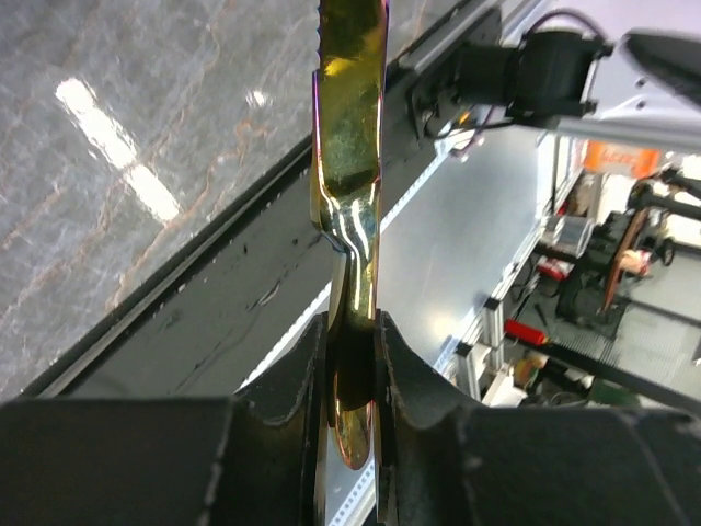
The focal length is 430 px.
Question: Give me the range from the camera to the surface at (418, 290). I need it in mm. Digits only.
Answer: 587

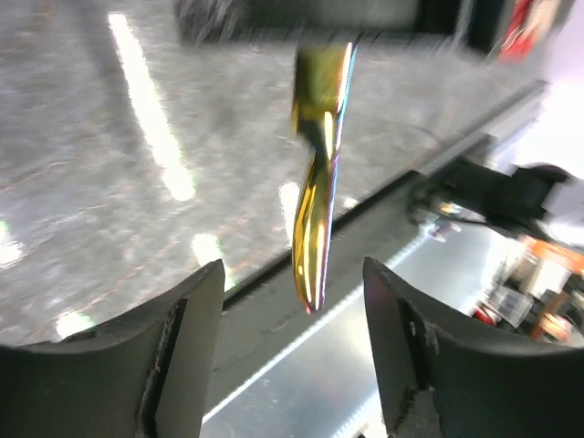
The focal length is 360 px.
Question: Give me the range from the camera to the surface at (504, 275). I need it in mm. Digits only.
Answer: 1047

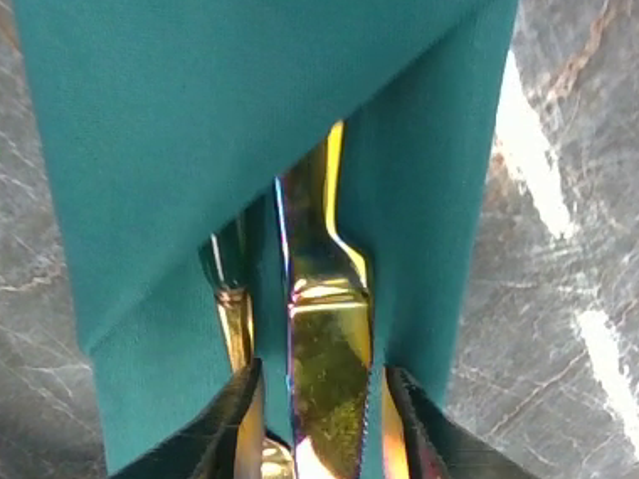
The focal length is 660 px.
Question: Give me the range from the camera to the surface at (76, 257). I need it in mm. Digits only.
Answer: 145

